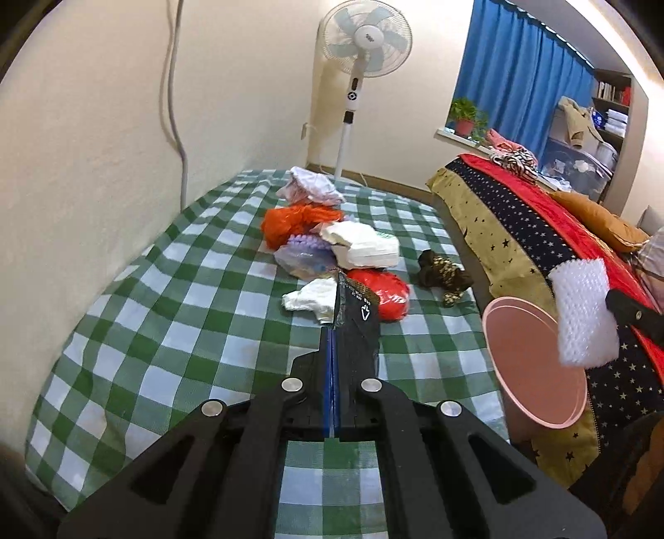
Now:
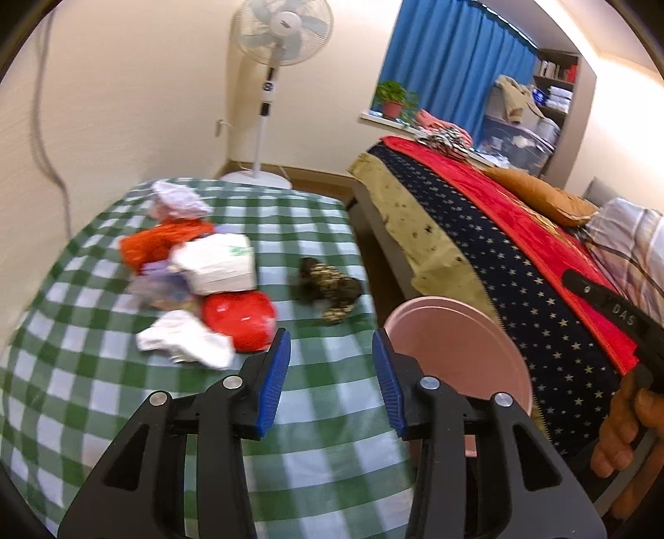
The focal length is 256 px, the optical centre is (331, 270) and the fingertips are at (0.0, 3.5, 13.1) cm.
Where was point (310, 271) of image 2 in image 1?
[433, 261]
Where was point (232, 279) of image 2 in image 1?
[380, 256]
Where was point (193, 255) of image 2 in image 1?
[346, 232]
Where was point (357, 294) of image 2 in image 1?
[469, 283]
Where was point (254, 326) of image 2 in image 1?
[394, 298]
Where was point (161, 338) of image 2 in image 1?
[313, 299]
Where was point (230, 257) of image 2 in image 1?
[379, 238]
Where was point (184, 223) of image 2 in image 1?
[320, 207]
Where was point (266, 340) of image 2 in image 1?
[403, 311]
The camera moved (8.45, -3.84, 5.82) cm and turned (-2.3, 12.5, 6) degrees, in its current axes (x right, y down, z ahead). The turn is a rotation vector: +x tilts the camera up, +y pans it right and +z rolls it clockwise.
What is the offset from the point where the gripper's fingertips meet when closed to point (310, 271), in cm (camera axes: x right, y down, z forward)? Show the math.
Match in image 1: (433, 261)
Lens distortion: too large to triangulate
Depth by eye ≈ 29.5 cm
Right of the camera = (x - centre x) · depth / focal length = (310 - 331) · 29.5 / 256 = -2.4 cm
Down from the camera = (y - centre y) · depth / focal length = (271 - 270) · 29.5 / 256 = 0.1 cm
Offset = (right, down, depth) - fingertips = (-2.4, 0.1, 29.5) - (0.0, 3.5, 13.1) = (-2.4, -3.4, 16.4) cm
Is that point where the fingertips would close? no
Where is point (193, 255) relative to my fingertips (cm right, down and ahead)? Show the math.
Match in image 1: (346, 232)
Lens distortion: too large to triangulate
Depth by eye ≈ 22.8 cm
Right of the camera ≈ -13.8 cm
Down from the camera ≈ -1.5 cm
Offset = (right, down, depth) - fingertips = (-13.8, -1.5, 22.8) - (0.0, 3.5, 13.1) = (-13.8, -5.0, 9.7) cm
Is that point where the fingertips would close? no
